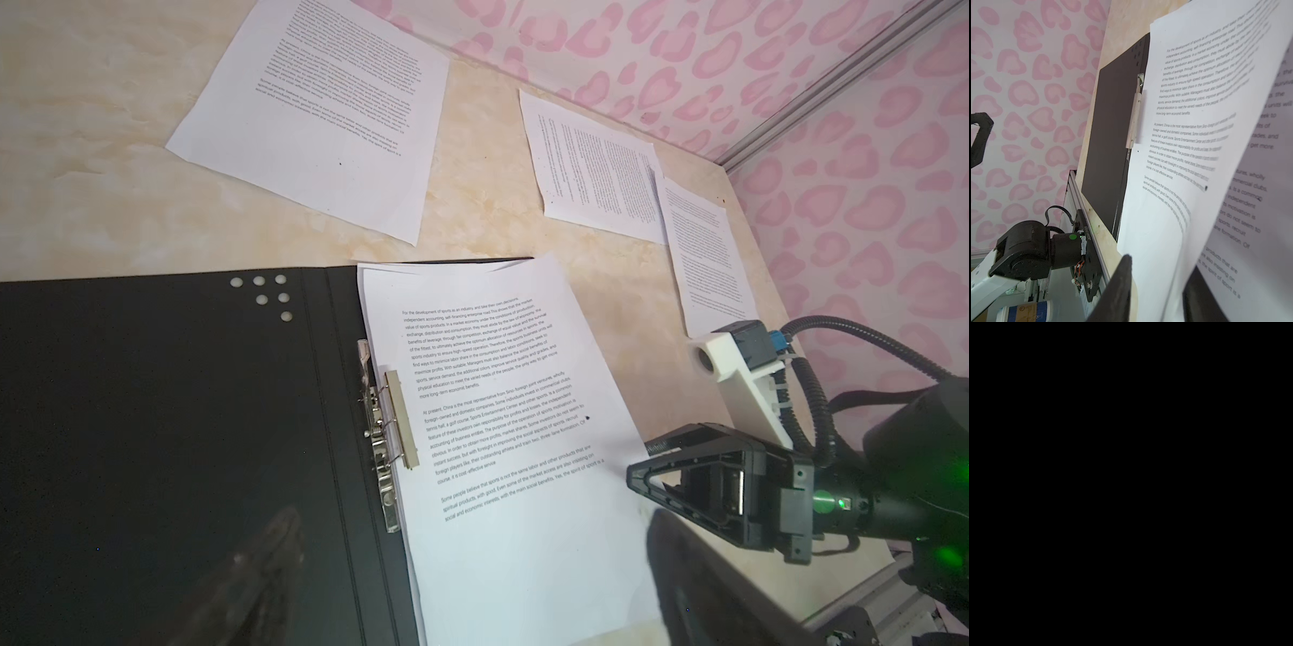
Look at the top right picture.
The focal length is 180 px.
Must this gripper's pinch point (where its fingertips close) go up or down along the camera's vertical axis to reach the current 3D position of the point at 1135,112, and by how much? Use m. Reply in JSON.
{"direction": "up", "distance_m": 0.109}

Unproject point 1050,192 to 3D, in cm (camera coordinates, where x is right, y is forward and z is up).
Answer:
(-28.2, 68.4, -10.6)

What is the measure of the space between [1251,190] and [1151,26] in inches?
10.04

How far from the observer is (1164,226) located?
0.184m

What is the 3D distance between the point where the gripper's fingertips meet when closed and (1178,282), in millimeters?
90

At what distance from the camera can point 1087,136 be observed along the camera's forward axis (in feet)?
1.726

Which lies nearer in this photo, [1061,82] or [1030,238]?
[1030,238]

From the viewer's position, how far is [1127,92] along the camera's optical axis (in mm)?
314

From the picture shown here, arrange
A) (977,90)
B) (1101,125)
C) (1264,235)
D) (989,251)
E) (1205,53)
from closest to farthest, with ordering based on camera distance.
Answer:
(1264,235), (1205,53), (1101,125), (977,90), (989,251)

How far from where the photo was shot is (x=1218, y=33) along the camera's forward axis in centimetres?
15.2

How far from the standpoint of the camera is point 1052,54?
1.824 ft

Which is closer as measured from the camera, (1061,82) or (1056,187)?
(1061,82)

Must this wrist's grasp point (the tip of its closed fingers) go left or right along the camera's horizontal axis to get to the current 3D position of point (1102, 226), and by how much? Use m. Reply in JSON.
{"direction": "left", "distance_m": 0.064}

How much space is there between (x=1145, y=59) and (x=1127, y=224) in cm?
22.9

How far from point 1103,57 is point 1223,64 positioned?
1.361 feet

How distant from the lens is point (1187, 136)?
0.171 metres

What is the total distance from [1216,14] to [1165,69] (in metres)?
0.072

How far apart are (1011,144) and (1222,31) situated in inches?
24.61

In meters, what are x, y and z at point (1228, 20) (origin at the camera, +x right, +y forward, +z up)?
(0.082, 0.144, 0.112)

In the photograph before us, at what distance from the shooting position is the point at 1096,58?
59.9 cm

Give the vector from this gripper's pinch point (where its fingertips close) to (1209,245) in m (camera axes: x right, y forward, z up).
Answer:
(0.051, 0.045, -0.013)

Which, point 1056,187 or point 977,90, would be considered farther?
point 1056,187

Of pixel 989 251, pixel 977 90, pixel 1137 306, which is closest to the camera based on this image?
pixel 1137 306

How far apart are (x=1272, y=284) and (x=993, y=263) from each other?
0.400m

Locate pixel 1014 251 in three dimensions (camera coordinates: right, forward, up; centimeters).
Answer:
(-18.7, 32.1, -13.8)

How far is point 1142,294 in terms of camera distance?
0.205 meters

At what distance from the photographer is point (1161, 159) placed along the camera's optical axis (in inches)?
7.95
